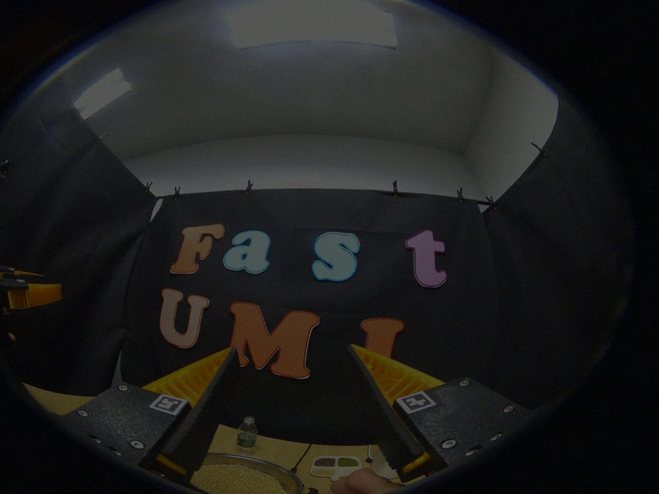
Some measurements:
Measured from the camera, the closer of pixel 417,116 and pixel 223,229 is pixel 223,229.
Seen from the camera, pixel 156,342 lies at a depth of six hundred ninety-three millimetres.
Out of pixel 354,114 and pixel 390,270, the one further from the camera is pixel 354,114.
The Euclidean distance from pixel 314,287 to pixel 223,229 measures five hundred fifty-three millimetres.
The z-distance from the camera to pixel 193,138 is two thousand one hundred sixty-seven millimetres.
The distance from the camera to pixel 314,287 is seven hundred ninety-four millimetres.
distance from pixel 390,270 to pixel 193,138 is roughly two thousand nine hundred sixty-eight millimetres
